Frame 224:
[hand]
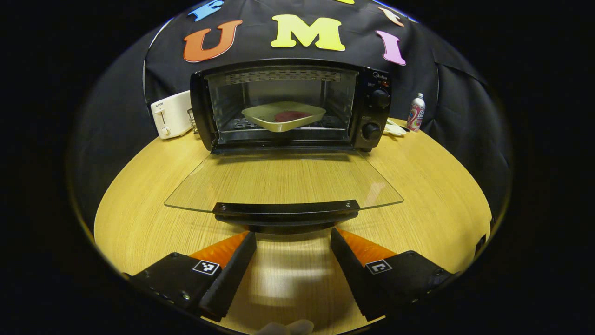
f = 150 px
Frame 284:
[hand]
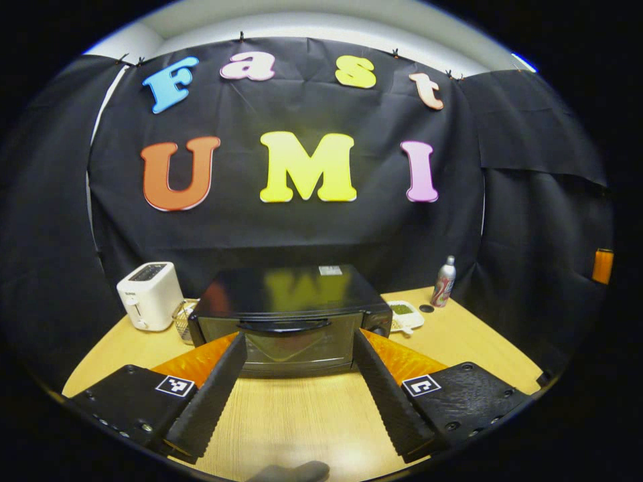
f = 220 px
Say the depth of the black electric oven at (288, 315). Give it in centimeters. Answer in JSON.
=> {"result_cm": 27.5}
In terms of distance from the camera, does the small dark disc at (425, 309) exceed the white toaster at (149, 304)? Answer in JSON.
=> {"result": true}
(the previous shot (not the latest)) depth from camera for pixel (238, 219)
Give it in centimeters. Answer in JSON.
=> {"result_cm": 11.7}
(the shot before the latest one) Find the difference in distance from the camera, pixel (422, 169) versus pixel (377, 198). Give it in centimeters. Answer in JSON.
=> {"result_cm": 5.2}
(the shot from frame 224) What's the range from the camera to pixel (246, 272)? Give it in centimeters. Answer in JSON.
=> {"result_cm": 10.5}
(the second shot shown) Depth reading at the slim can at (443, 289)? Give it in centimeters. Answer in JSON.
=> {"result_cm": 54.3}
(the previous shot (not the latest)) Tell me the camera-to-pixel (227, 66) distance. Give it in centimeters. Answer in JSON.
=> {"result_cm": 14.2}
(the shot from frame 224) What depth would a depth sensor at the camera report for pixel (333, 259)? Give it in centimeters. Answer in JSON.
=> {"result_cm": 11.9}
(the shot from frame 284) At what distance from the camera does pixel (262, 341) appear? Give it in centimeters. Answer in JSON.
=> {"result_cm": 27.4}
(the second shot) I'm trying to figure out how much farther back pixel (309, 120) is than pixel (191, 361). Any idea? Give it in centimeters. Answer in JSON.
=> {"result_cm": 55.9}
